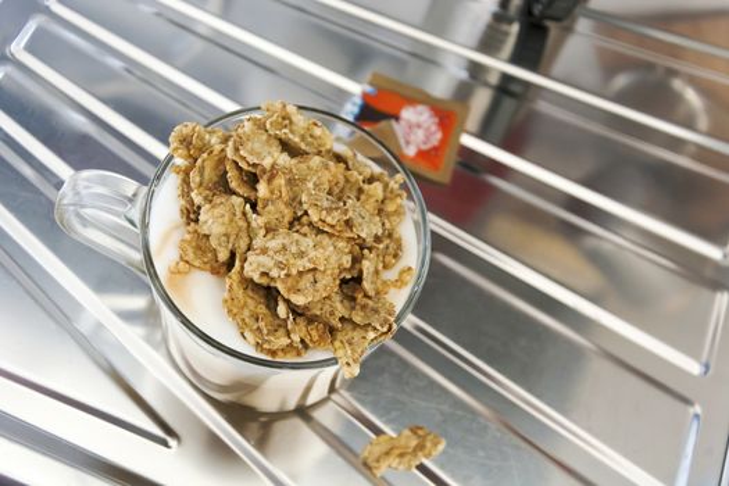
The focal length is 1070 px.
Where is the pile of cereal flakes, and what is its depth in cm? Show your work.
Position in the image: (292, 232)
Edges: (195, 124), (372, 340)
Size in pixels = sqrt((372 - 195)^2 + (340 - 124)^2) = 279 px
Real size: about 7.6 cm
Distance from the camera = focal length * real size / size in pixels = 1070 * 7.6 / 279 = 29.1 cm
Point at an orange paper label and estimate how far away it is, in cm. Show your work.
Position in the image: (415, 124)
Edges: (370, 84), (454, 157)
Size in pixels = sqrt((454 - 370)^2 + (157 - 84)^2) = 111 px
Real size: about 4.3 cm
Distance from the camera = focal length * real size / size in pixels = 1070 * 4.3 / 111 = 41.5 cm
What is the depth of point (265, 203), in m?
0.292
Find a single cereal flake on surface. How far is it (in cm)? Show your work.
Position in the image: (401, 450)
Edges: (363, 460), (443, 439)
Size in pixels = sqrt((443 - 363)^2 + (460 - 439)^2) = 83 px
Real size: about 2.7 cm
Distance from the camera = focal length * real size / size in pixels = 1070 * 2.7 / 83 = 34.8 cm
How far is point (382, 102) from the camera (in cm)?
41.4
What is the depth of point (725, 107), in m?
0.431
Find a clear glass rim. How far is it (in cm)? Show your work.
Position in the image: (265, 361)
Edges: (149, 272), (429, 228)
Size in pixels = sqrt((429 - 149)^2 + (272 - 228)^2) = 283 px
Real size: about 8.2 cm
Distance from the camera = focal length * real size / size in pixels = 1070 * 8.2 / 283 = 31.0 cm
